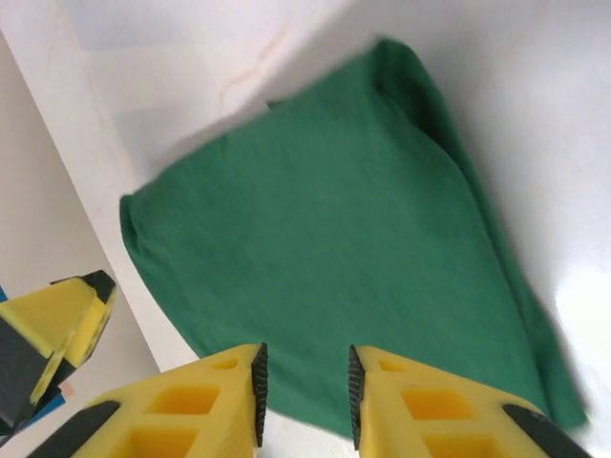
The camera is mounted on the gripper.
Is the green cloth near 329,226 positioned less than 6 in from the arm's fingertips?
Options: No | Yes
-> Yes
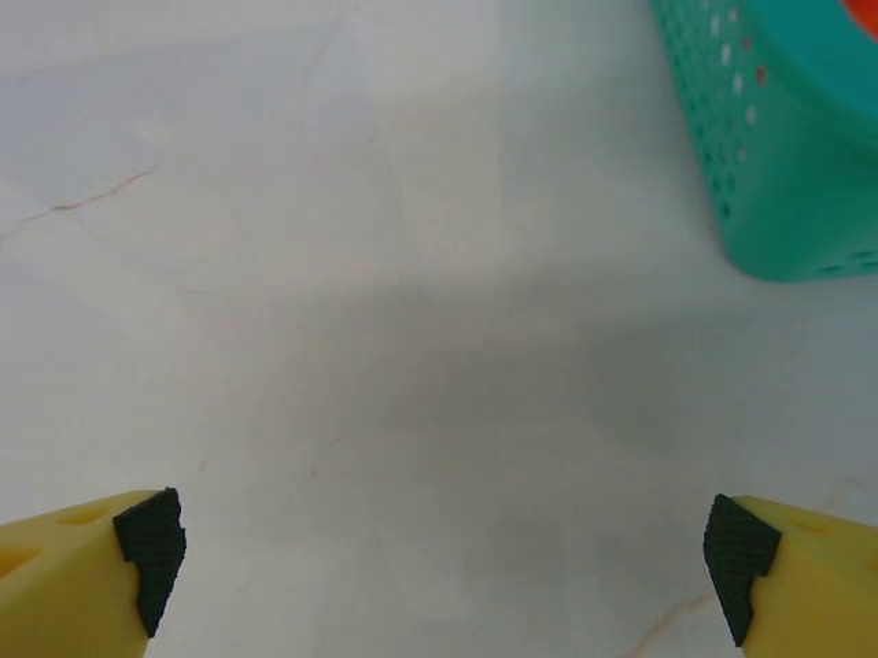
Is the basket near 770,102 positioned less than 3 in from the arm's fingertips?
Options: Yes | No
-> No
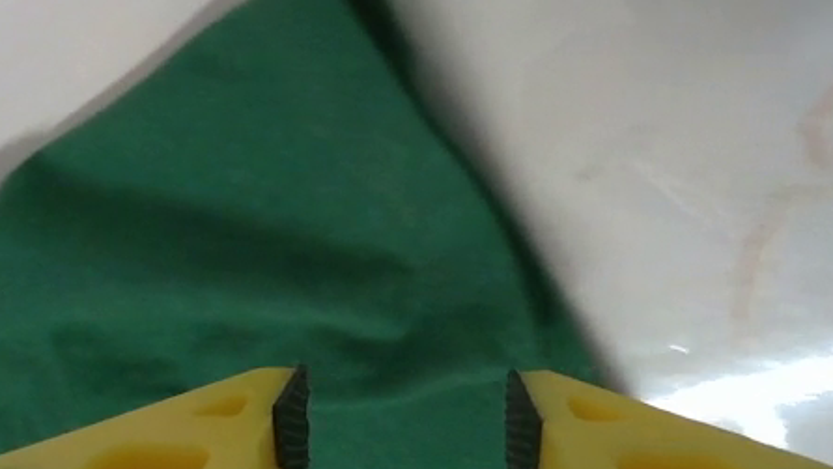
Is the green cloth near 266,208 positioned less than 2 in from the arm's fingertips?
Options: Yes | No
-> No
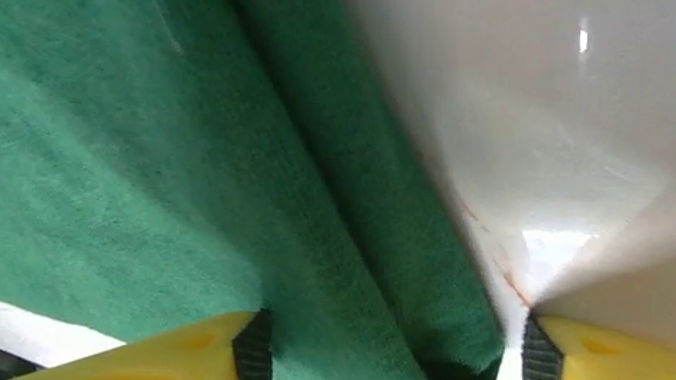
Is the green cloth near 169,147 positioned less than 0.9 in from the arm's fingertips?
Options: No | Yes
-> No
